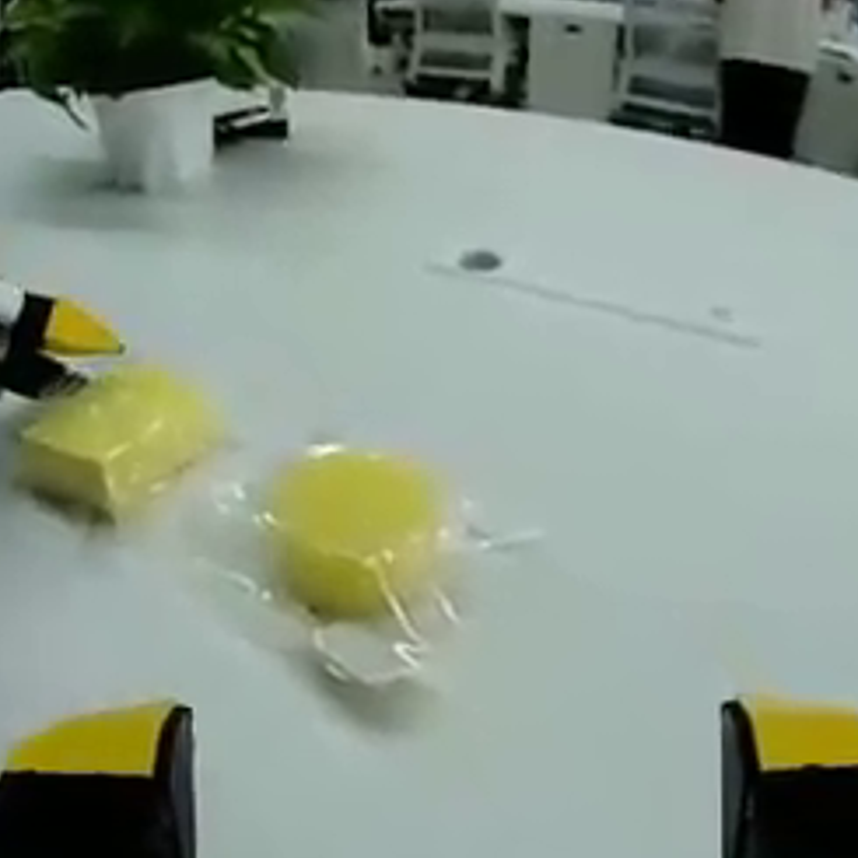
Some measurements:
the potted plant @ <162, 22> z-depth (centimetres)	68
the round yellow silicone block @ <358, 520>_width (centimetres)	7
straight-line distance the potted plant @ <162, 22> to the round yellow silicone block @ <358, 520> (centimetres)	64
